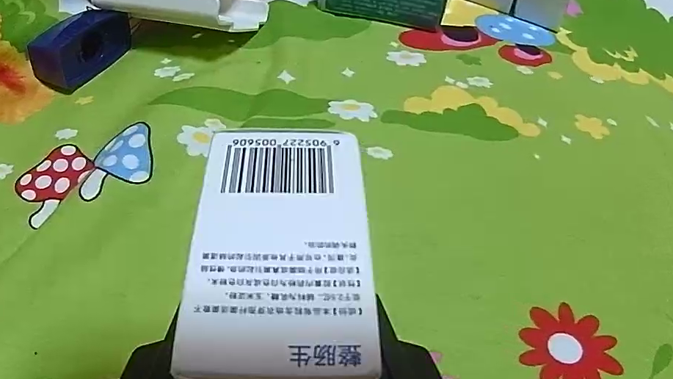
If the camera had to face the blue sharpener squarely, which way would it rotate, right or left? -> Left
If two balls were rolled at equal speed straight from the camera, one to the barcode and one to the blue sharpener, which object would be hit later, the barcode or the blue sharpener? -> The blue sharpener
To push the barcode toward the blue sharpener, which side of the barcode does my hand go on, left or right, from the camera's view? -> Right
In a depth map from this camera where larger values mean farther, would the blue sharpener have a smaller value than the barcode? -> No
